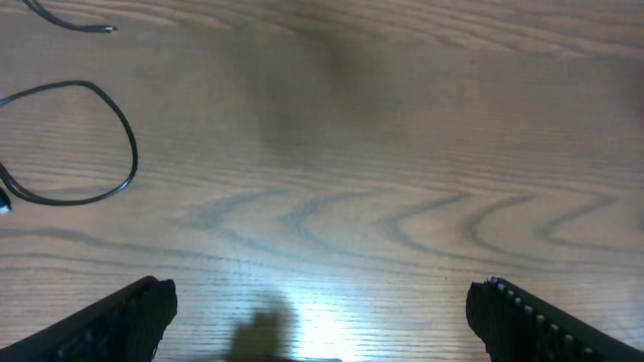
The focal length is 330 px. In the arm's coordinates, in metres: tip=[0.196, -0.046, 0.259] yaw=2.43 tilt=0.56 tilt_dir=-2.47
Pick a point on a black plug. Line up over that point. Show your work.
Black plug: at (5, 201)
Spot straight below the gripper: (294, 233)
Gap right in the picture ~ -0.295 m
Gap up in the picture ~ 0.031 m
Picture right, in the arm's axes = (cos(yaw), sin(yaw)) = (cos(2.43), sin(2.43)) = (-0.757, 0.653)
Picture up, in the arm's axes = (-sin(yaw), cos(yaw)) = (-0.653, -0.757)
Move = gap right * picture right + gap up * picture up = -0.295 * (-0.757, 0.653) + 0.031 * (-0.653, -0.757) = (0.203, -0.216) m
Goal = tip + move = (0.196, -0.046) + (0.203, -0.216) = (0.399, -0.262) m
Length of the move = sqrt(0.203**2 + (-0.216)**2) = 0.296 m
Lined up to begin with (within 0.02 m)? 0.296 >= 0.02, so no
